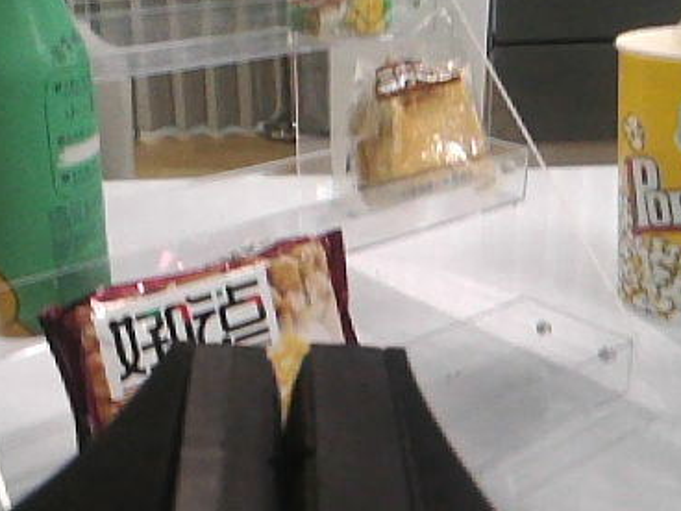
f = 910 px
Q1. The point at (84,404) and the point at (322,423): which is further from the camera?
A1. the point at (84,404)

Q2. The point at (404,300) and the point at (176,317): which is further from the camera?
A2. the point at (404,300)

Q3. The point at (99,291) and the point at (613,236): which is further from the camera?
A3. the point at (613,236)

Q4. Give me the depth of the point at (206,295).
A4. roughly 14.7 inches

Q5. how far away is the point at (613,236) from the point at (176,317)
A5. roughly 19.7 inches

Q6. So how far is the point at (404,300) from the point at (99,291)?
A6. roughly 13.0 inches

